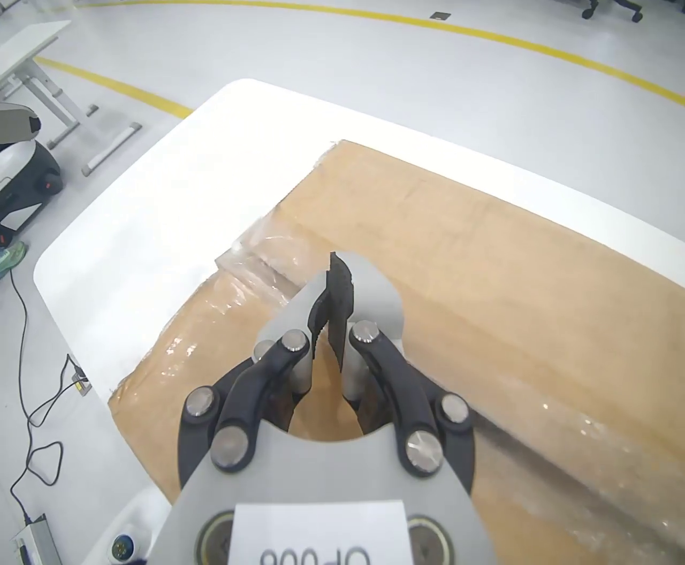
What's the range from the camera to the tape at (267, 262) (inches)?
6.3
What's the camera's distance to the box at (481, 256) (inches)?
5.6
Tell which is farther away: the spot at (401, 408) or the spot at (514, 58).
spot at (514, 58)
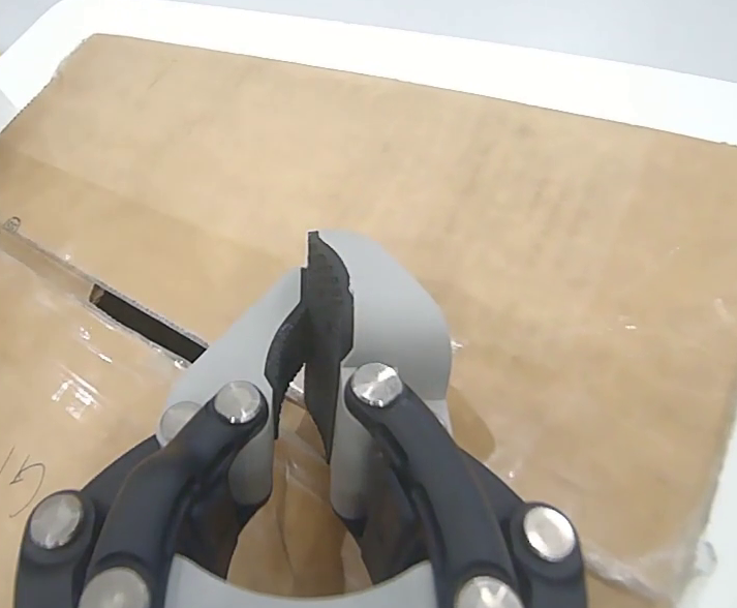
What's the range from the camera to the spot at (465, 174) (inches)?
6.0
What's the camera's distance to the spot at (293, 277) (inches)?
4.7
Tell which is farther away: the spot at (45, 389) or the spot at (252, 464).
spot at (45, 389)
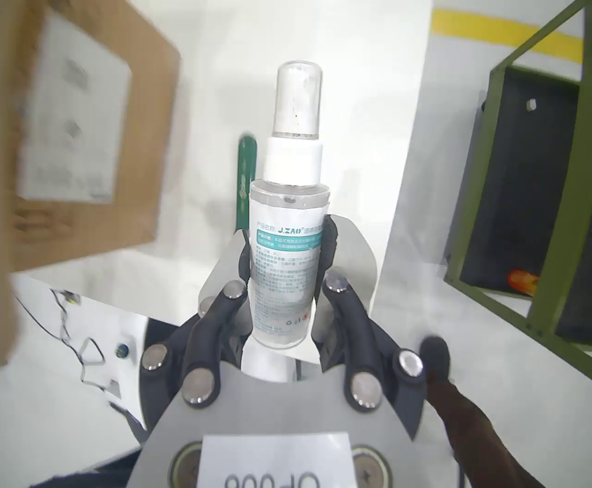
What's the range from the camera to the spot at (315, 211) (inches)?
4.0
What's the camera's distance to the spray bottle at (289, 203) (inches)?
3.8
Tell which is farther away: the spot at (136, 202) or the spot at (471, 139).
spot at (471, 139)
